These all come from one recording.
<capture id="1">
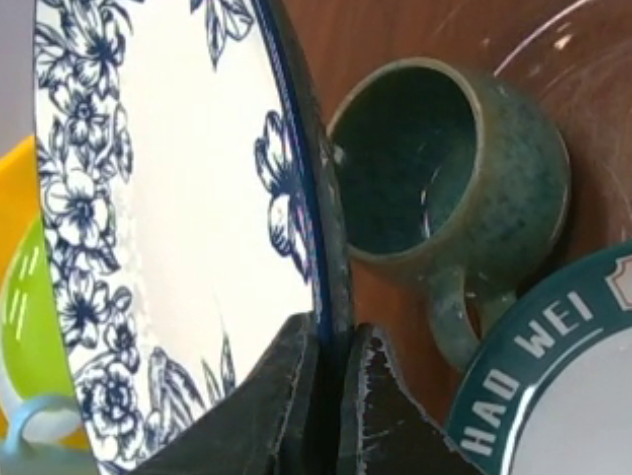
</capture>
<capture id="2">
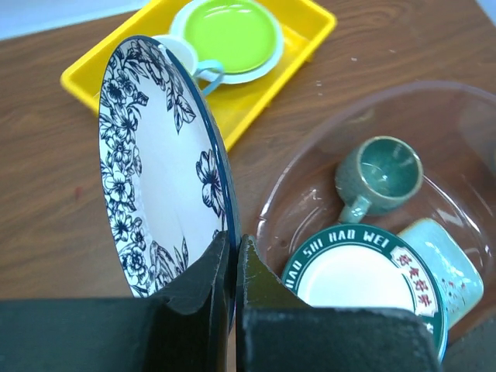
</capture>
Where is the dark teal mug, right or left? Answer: Right.
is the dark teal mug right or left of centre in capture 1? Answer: Right.
